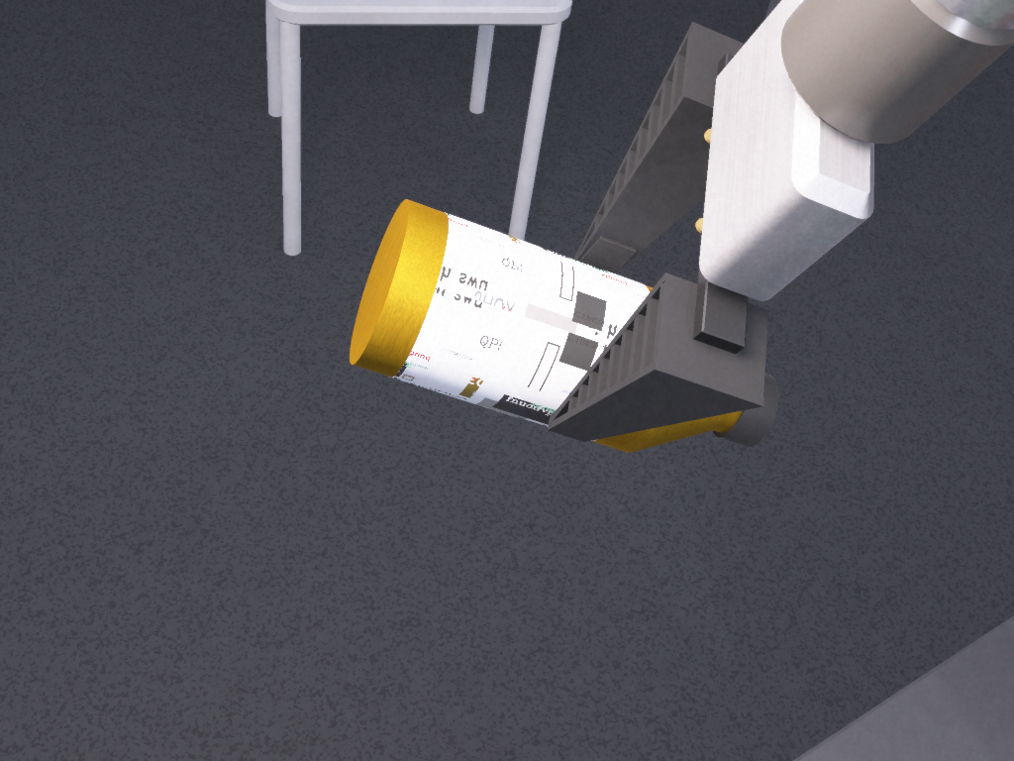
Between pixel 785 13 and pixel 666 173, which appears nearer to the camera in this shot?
pixel 785 13

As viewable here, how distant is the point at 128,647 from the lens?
1499 millimetres

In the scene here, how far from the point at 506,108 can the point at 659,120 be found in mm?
2000

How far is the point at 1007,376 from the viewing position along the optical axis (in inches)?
79.55

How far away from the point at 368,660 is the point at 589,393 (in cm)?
119.7

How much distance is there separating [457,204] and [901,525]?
0.920 m

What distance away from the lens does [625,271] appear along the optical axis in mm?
2081

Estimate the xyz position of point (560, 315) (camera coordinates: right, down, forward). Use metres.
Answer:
(0.019, -0.023, 0.431)

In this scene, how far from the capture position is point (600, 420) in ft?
1.345

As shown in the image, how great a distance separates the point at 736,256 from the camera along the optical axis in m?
0.331

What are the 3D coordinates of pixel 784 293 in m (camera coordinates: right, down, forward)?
(0.477, -0.149, 2.091)

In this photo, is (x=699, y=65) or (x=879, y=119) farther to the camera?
(x=699, y=65)

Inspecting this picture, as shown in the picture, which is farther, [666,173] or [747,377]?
[666,173]

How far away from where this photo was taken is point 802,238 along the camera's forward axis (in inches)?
12.55

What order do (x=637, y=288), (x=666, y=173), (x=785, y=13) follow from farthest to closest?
1. (x=637, y=288)
2. (x=666, y=173)
3. (x=785, y=13)

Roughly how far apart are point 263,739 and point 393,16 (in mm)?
980

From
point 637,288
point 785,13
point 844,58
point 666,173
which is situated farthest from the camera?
point 637,288

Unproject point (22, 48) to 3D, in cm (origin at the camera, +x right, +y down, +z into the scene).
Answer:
(-91.5, -62.7, 229.8)

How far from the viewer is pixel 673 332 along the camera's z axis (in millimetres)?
345

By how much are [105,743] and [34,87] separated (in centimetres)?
131.2

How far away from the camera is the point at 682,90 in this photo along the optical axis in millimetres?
388

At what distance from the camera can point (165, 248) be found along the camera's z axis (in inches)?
78.00

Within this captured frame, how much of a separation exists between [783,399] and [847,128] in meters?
1.656
